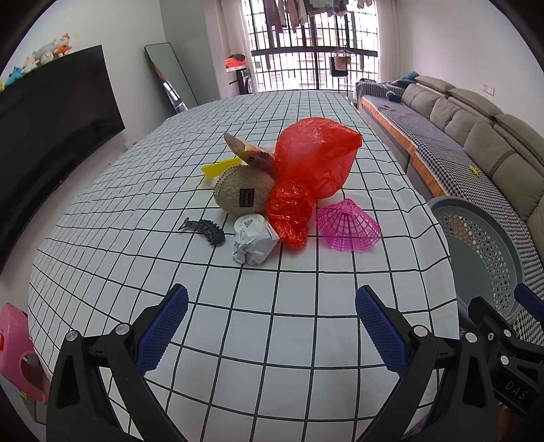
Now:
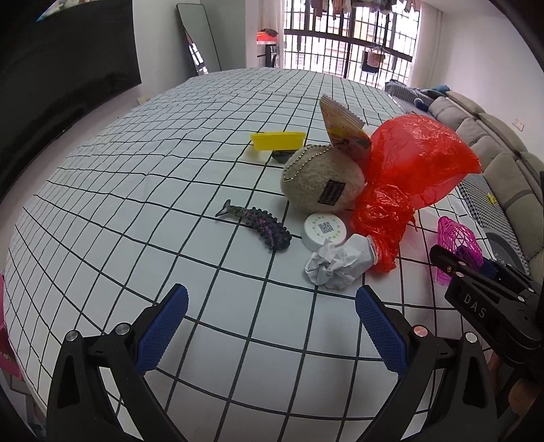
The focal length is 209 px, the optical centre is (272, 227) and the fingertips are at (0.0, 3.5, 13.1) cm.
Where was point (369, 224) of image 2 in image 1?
[275, 213]
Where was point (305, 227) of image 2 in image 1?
[234, 226]
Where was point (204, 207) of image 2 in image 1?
[172, 226]
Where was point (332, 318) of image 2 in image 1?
[252, 285]
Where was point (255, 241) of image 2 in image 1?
[204, 241]
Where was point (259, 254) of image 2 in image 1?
[206, 249]
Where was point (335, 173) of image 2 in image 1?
[243, 184]
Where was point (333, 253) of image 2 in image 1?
[241, 237]
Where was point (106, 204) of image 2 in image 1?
[108, 235]
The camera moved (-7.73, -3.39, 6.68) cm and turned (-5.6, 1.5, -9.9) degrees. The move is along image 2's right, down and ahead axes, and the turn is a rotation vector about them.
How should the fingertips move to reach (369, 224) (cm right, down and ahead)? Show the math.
Same point in image 1: (275, 213)
Lens distortion: too large to triangulate
Estimated depth ≈ 15.6 cm
Right of the camera ≈ 7.8 cm
Down from the camera ≈ -0.3 cm
Offset = (right, down, depth) − fingertips = (7.8, -0.3, 15.6) − (0.0, 3.5, 13.1) = (7.8, -3.8, 2.5) cm
Between the fingers? no
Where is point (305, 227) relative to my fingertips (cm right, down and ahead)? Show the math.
Same point in image 1: (234, 226)
Lens distortion: small
With the camera's turn undone = (234, 226) rotated by (5.6, -1.5, 9.9) degrees = (231, 198)
Parallax in x = 231 − 305 = -74 px
Pixels from centre = 231 − 272 = -41 px
Depth = (focal length × move right − pixels from centre × move ahead) ÷ parallax = (209 × (-7.73) − (-41) × 6.68) ÷ (-74) = (-1615.57 − (-273.88)) ÷ (-74) = -1341.69 ÷ (-74) = 18.1 cm
Right of the camera = (x − centre x) × depth ÷ focal length = (305 − 272) × 18.1 ÷ 209 = 2.9 cm
Down from the camera = (y − centre y) × depth ÷ focal length = (227 − 227) × 18.1 ÷ 209 = 0.0 cm
Offset = (right, down, depth) − fingertips = (2.9, 0.0, 18.1) − (0.0, 3.5, 13.1) = (2.9, -3.5, 5.0) cm
Between the fingers? no
